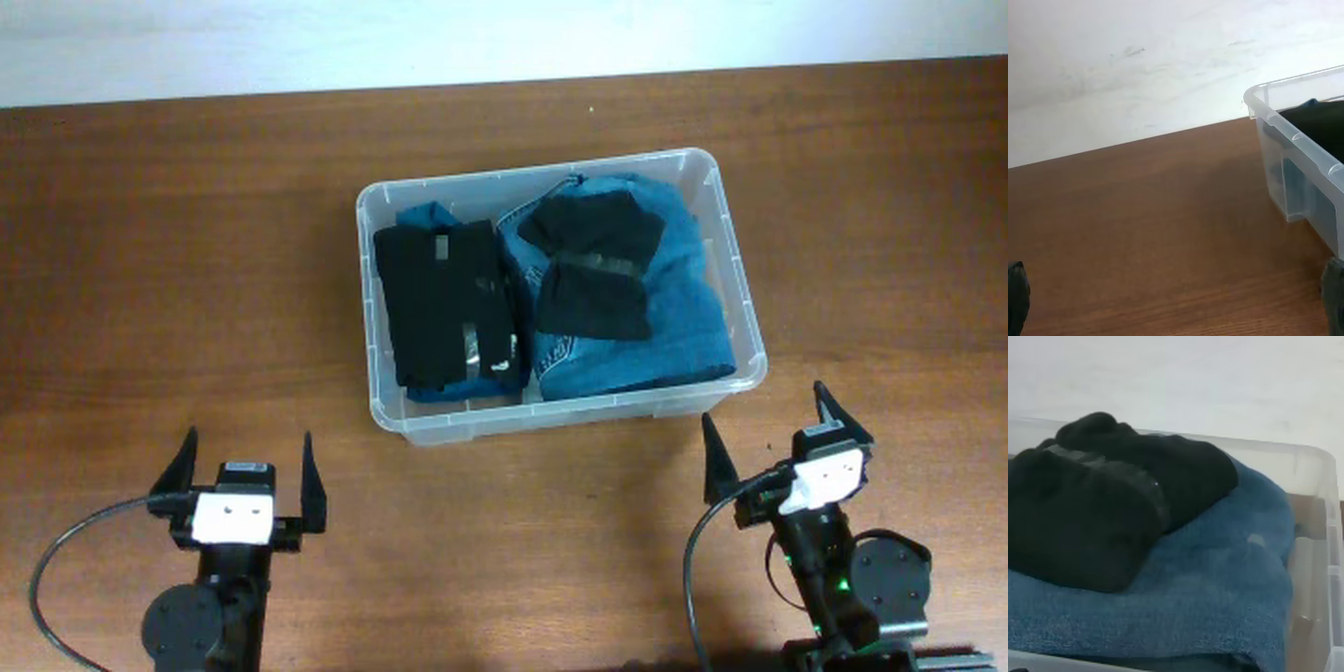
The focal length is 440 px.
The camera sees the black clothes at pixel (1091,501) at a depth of 0.24 meters.
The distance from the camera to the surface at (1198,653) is 0.17 meters.
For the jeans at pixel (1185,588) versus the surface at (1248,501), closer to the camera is the jeans at pixel (1185,588).
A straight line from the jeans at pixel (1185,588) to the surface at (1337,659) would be 0.08 meters long.
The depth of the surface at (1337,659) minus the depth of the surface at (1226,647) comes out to -0.02 meters.
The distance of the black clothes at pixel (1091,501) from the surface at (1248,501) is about 0.11 meters.
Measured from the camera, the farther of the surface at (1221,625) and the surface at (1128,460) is the surface at (1128,460).
